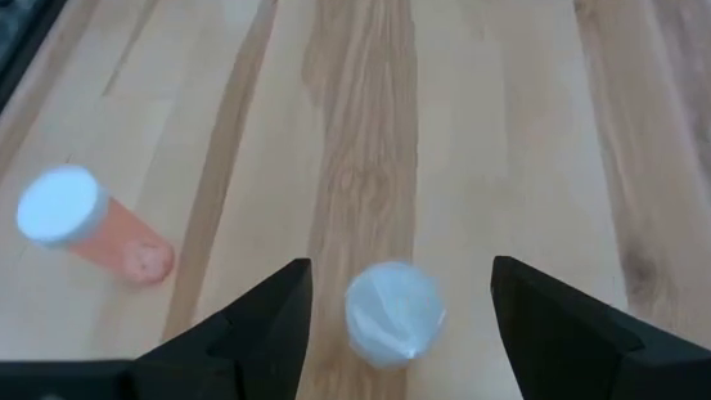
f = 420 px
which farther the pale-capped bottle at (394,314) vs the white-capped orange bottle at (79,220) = the white-capped orange bottle
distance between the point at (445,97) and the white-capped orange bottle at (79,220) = 17.4 cm
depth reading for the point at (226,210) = 19.4 cm
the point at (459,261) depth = 18.0 cm
